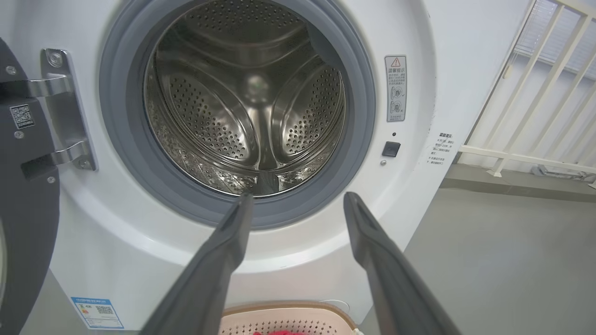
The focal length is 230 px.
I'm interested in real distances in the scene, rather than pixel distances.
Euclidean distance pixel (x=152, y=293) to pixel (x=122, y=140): 28.3 centimeters.
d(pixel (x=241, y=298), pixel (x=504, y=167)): 196.4 centimeters.
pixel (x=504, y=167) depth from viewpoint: 157.0 centimeters.
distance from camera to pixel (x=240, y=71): 58.1 centimeters.
